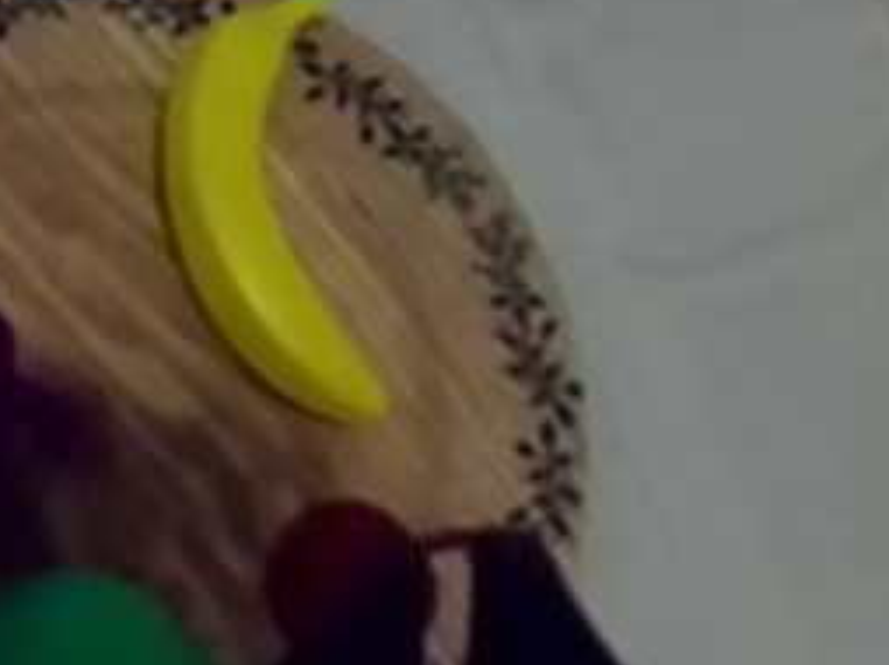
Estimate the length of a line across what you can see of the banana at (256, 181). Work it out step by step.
Real size ≈ 12.5 cm
Edges: (232, 15), (289, 399)
Apparent size = √((289 − 232)² + (399 − 15)²) = 388 px
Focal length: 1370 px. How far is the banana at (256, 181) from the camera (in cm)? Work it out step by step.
Distance = focal length × real size ÷ apparent size = 1370 × 12.5 ÷ 388 = 44.1 cm
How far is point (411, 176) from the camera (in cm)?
45.7
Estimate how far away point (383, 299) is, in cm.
44.5
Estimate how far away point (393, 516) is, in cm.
39.3
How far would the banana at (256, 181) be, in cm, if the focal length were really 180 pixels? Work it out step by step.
Distance = focal length × real size ÷ apparent size = 180 × 12.5 ÷ 388 = 5.8 cm
